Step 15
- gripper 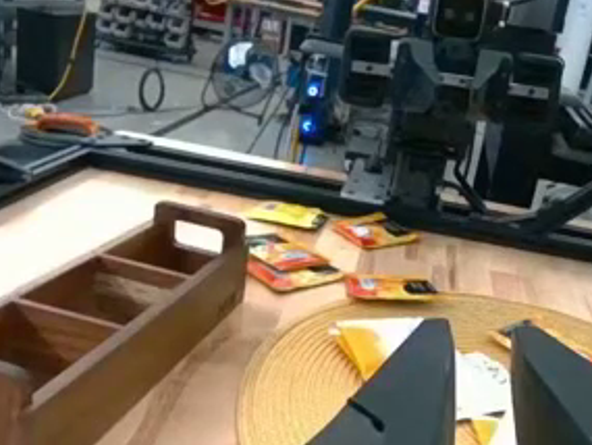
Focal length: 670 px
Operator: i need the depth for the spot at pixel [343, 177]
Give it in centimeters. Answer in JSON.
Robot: {"result_cm": 65.8}
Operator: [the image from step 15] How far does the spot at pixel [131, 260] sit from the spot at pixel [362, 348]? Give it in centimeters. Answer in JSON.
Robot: {"result_cm": 15.5}
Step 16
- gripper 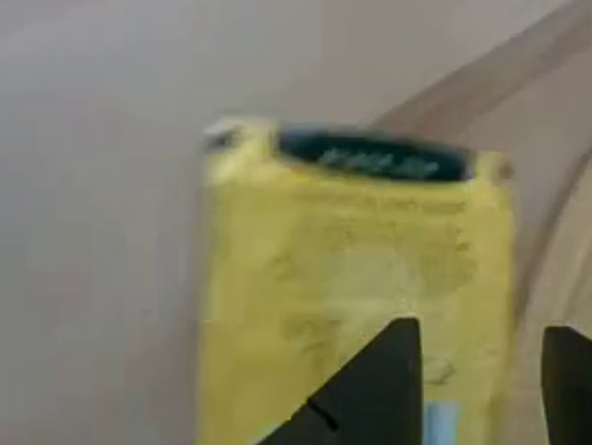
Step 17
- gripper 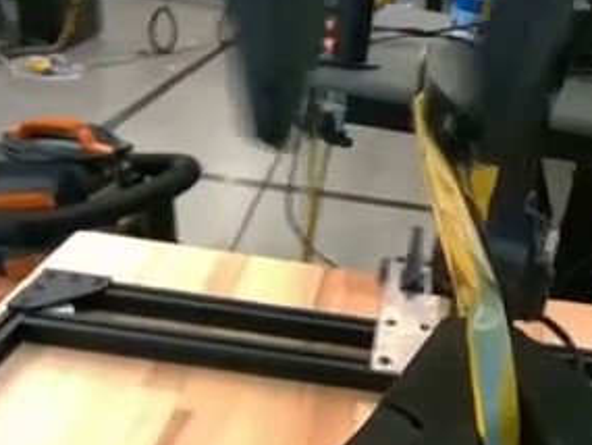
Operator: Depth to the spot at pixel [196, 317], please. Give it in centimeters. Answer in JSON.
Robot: {"result_cm": 60.0}
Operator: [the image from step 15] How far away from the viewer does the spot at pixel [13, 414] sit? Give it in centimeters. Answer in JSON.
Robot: {"result_cm": 28.2}
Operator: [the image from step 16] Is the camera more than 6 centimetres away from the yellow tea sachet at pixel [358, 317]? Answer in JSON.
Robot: {"result": true}
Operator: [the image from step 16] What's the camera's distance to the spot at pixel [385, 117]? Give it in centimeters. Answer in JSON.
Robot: {"result_cm": 14.1}
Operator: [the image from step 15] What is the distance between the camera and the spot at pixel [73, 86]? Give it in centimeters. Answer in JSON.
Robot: {"result_cm": 330.1}
